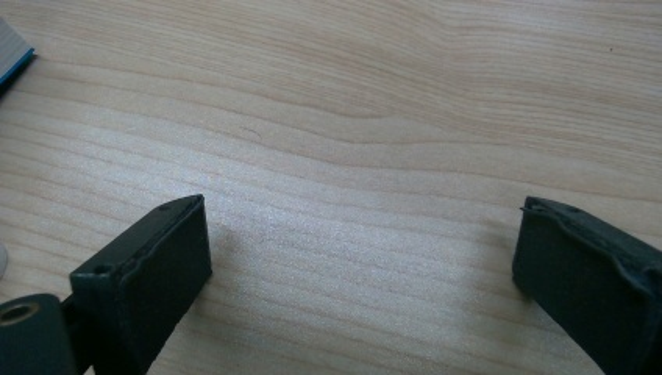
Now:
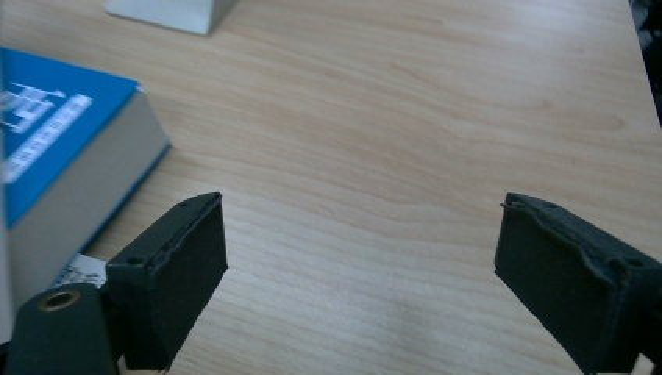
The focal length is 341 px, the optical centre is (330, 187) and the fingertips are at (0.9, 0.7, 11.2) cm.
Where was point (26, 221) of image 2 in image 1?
out of view
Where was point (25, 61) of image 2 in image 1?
out of view
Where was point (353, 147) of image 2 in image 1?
[295, 45]
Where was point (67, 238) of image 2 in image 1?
out of view
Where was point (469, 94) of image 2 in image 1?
out of view
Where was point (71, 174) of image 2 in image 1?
out of view
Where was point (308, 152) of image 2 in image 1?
[230, 55]
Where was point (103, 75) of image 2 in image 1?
out of view
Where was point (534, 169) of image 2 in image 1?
[553, 63]
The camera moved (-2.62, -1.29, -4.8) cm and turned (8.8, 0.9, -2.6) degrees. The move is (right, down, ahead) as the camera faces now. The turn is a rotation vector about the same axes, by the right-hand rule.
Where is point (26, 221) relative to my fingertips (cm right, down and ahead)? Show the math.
Match in image 1: out of view, so can't triangulate
Depth by eye: about 11.3 cm
Right of the camera = (x - centre x) * depth / focal length = (26 - 330) * 11.3 / 341 = -10.1 cm
Down from the camera = (y - centre y) * depth / focal length = (221 - 187) * 11.3 / 341 = 1.1 cm
From the fingertips = (right, down, depth) - fingertips = (-10.1, 1.1, 11.3) - (0.9, 0.7, 11.2) = (-11.0, 0.4, 0.1) cm
If I closed now, would that point be between the fingertips? no
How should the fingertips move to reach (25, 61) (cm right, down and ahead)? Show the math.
Match in image 1: out of view, so can't triangulate
Depth by eye: about 14.7 cm
Right of the camera: about -13.3 cm
Down from the camera: about -5.5 cm
From the fingertips = (right, down, depth) - fingertips = (-13.3, -5.5, 14.7) - (0.9, 0.7, 11.2) = (-14.2, -6.2, 3.5) cm
If I closed now, would that point be between the fingertips? no
